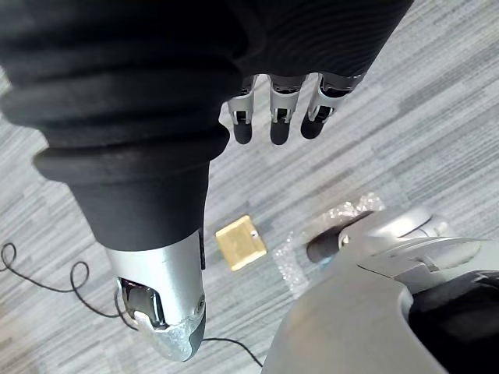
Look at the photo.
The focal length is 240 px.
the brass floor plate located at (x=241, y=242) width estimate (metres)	0.120
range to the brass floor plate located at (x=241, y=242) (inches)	25.7
